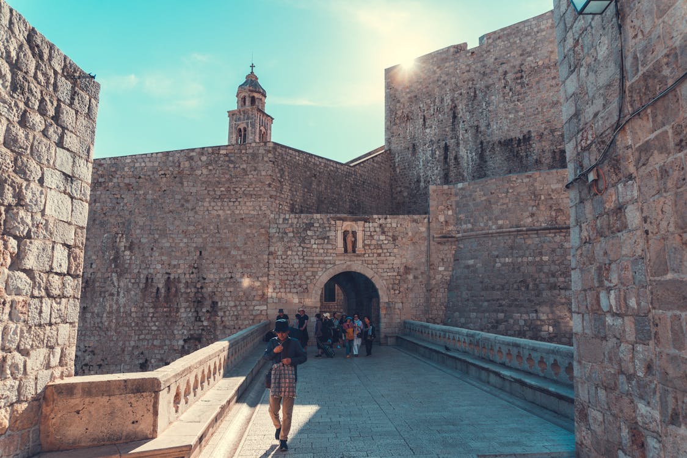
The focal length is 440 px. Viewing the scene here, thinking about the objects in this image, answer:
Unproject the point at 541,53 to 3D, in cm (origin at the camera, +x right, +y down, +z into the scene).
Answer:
(891, -791, 1989)

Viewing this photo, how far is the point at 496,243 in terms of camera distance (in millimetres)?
14961

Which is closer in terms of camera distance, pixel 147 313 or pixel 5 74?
pixel 5 74

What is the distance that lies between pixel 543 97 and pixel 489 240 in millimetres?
8806

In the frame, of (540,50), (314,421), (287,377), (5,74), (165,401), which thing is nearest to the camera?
(5,74)

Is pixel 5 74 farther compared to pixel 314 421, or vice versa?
pixel 314 421

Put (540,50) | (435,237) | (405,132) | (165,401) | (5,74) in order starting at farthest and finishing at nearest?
(405,132), (540,50), (435,237), (165,401), (5,74)

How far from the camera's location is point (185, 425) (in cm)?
398

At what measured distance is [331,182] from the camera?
19.1 metres

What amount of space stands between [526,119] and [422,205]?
613cm

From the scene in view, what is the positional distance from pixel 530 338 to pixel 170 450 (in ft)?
42.5

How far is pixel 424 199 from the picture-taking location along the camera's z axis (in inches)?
878

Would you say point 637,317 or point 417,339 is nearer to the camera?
point 637,317

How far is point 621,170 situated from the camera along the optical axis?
3410 mm

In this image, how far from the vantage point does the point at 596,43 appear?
382 centimetres

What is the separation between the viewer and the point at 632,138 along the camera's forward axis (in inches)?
129

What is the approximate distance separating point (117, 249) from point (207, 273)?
3.58m

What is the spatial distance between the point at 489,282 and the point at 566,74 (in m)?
11.3

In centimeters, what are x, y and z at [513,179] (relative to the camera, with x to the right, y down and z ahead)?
(571, -167, 1486)

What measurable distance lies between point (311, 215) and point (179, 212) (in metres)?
4.95

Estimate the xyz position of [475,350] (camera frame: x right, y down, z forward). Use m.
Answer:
(2.73, 2.52, 9.12)

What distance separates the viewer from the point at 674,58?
2.82m

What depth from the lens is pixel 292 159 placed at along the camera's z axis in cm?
1742
